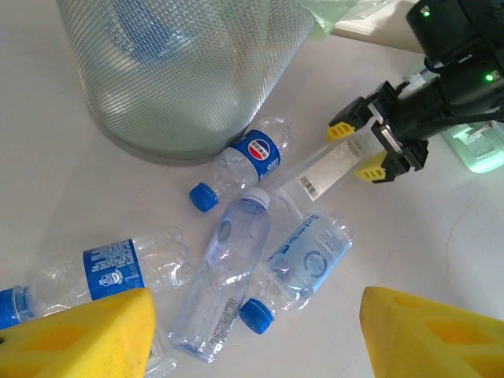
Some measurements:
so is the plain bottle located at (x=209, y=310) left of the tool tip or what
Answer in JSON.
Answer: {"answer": true}
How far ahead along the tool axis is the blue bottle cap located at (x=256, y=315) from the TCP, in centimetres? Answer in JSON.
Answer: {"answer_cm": 14.7}
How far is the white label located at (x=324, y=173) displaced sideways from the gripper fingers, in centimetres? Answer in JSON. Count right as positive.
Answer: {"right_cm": 8.5}
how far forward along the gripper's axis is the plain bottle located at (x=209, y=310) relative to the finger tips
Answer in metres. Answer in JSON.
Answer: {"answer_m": 0.137}
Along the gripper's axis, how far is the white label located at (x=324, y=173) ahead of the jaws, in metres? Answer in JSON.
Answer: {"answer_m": 0.283}
